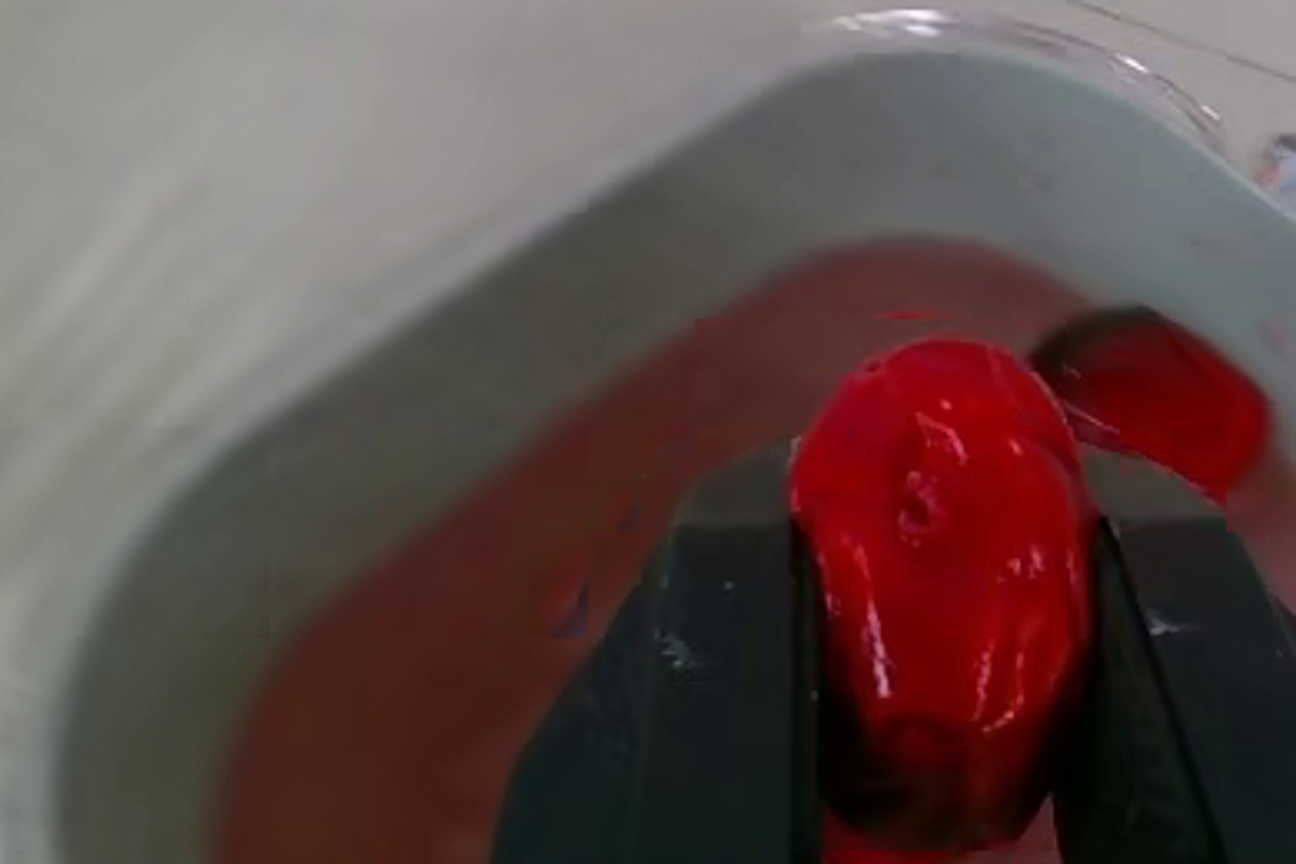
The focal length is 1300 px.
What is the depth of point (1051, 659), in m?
0.072
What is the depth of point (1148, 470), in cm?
8.3
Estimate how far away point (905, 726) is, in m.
0.071
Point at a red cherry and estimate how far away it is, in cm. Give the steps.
Pixel: (938, 496)
Edges: (922, 344), (976, 847)
Size in the image = sqrt((976 - 922)^2 + (847 - 344)^2) = 506 px
Actual size: about 3.1 cm
Depth = focal length * actual size / size in the image = 1300 * 3.1 / 506 = 8.0 cm
